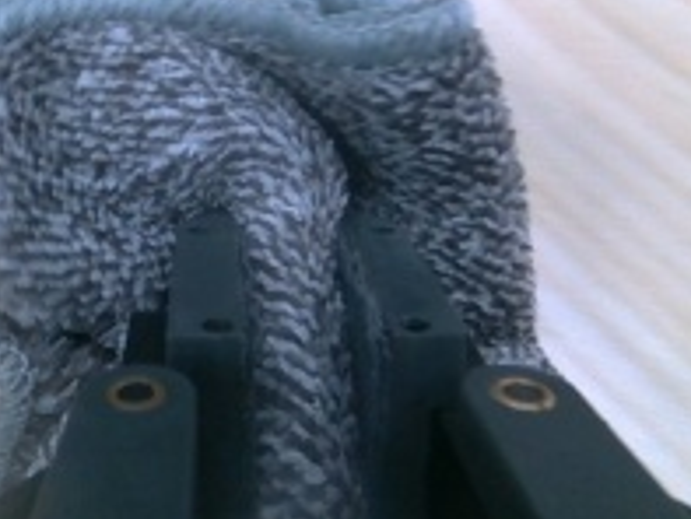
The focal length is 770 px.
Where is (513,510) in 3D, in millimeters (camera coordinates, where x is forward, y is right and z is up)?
(60, 12, -18)

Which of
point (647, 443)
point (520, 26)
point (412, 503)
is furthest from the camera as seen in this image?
point (520, 26)

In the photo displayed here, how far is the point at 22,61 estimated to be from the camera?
7.9 centimetres

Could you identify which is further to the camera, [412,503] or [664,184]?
[664,184]

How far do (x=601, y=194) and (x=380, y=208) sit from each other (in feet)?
0.19

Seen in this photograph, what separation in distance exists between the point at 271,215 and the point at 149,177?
0.01 metres

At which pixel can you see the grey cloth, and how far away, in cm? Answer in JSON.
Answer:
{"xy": [180, 142], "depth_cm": 8.4}

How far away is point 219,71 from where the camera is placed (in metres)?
0.09

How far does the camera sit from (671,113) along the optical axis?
5.57 inches

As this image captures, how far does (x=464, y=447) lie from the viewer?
69 mm

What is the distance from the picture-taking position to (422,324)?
75 millimetres

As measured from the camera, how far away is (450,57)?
8.7 cm

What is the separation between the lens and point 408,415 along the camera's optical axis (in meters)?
0.07

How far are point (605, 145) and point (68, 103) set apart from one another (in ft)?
0.31

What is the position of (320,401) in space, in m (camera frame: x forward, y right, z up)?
(0.079, -0.003, -0.014)

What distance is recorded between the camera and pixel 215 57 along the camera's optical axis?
0.286ft

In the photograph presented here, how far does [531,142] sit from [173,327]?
0.09 metres

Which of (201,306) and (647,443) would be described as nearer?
(201,306)
